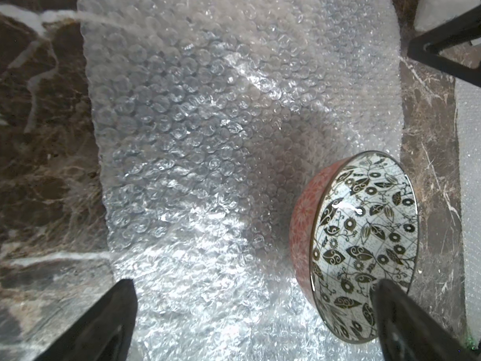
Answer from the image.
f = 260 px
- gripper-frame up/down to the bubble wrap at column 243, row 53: up: 6 cm
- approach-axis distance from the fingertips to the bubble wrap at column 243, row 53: 14 cm
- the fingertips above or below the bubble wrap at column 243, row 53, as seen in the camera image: below
